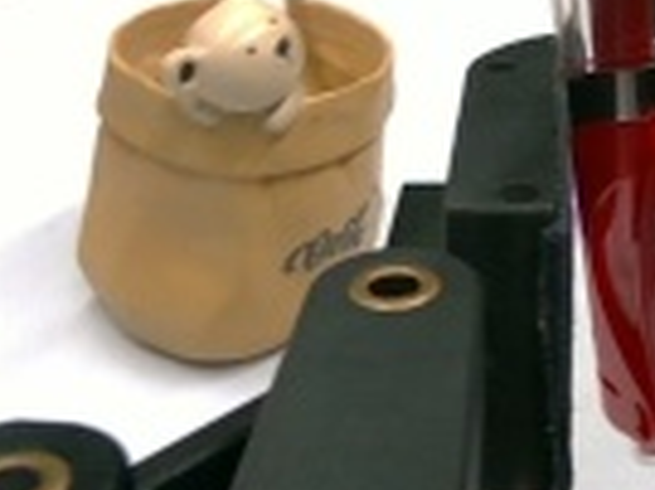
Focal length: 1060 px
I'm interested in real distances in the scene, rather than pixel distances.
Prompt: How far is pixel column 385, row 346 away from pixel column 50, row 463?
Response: Around 2.1 centimetres, point to point.

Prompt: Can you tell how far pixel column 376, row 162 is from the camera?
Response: It's 29.9 centimetres away.

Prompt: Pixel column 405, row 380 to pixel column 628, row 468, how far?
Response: Best guess: 22.1 centimetres.

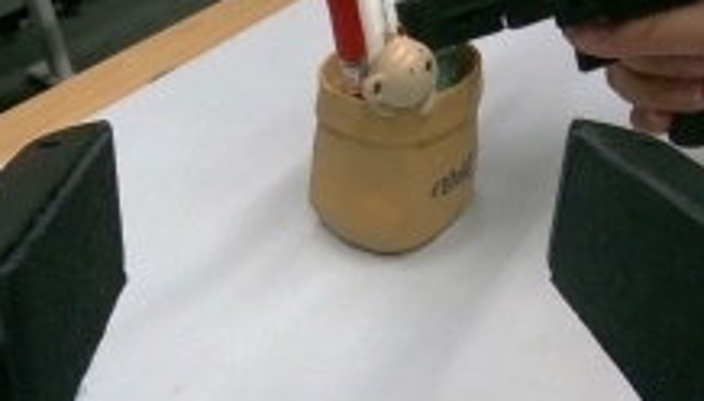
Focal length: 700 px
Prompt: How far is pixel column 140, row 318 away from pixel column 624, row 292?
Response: Around 24.9 centimetres, point to point.

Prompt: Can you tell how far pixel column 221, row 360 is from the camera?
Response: It's 28.6 centimetres away.

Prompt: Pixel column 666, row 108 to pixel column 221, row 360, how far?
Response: Best guess: 21.6 centimetres.

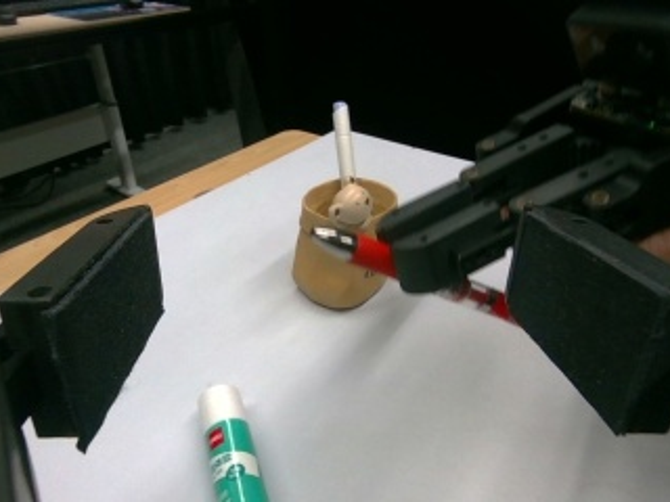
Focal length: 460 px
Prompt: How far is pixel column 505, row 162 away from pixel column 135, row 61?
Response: Around 247.8 centimetres, point to point.

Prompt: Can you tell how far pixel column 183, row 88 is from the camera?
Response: It's 251.2 centimetres away.

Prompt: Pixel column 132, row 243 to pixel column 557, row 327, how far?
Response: Best guess: 8.6 centimetres.

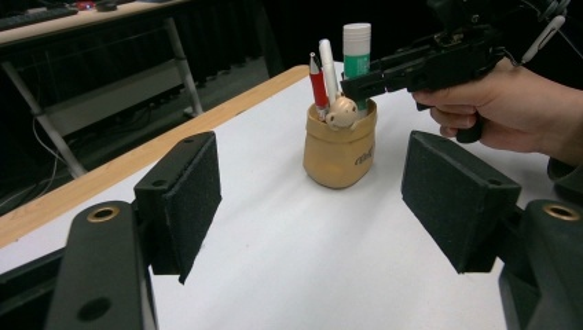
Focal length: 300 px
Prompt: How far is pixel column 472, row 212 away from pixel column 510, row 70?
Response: Around 24.3 centimetres, point to point.

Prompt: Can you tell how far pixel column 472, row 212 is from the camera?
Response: It's 8.1 centimetres away.

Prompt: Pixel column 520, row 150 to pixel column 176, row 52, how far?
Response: Best guess: 179.1 centimetres.

